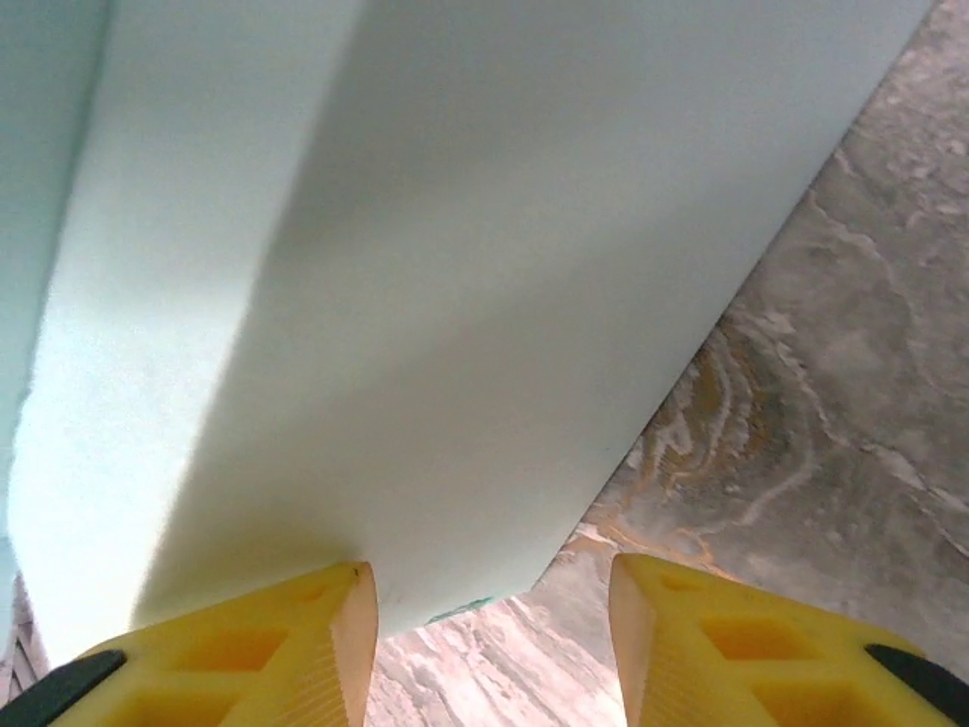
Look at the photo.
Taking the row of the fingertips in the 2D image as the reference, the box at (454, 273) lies above it.
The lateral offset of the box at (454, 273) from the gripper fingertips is 0.5 cm left.
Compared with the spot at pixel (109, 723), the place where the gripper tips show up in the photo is higher.
